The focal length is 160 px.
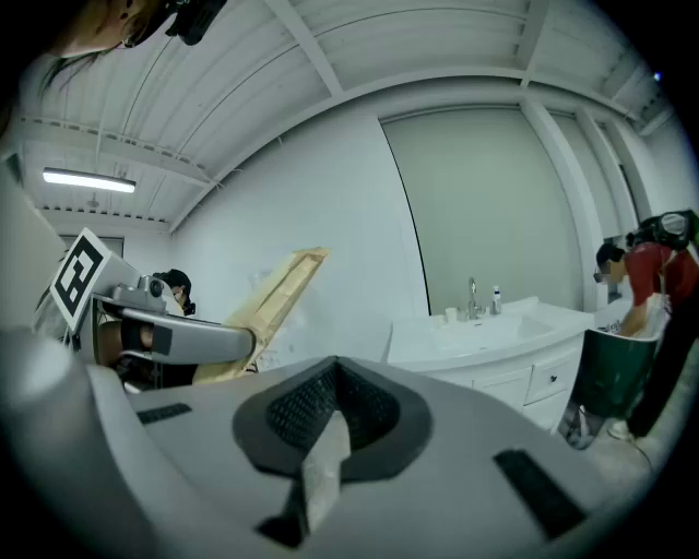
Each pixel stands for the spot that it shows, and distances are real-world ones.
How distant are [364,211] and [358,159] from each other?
0.44 metres

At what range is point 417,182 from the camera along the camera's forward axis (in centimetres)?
109.9

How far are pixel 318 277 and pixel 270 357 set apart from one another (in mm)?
705

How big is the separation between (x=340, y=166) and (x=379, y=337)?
1.31 m

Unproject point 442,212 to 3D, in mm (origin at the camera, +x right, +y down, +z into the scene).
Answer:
(687, -480, 1045)

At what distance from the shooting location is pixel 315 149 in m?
1.22

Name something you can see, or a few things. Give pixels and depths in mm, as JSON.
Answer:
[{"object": "packet", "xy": [268, 311], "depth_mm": 138}]

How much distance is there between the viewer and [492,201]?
2.989 ft

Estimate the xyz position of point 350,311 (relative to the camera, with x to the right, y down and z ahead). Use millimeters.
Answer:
(18, 230, 1140)

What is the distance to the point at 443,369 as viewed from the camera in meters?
0.58

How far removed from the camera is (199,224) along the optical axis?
1.93 m

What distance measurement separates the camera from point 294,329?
4.262 ft

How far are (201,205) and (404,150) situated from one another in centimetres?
284.1

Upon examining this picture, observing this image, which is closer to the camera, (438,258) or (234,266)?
(438,258)

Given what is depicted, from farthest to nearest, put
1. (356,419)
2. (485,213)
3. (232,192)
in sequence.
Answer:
(232,192), (485,213), (356,419)

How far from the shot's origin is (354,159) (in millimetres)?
1105

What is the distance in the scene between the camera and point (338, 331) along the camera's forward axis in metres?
1.17

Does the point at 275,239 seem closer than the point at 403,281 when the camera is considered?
No
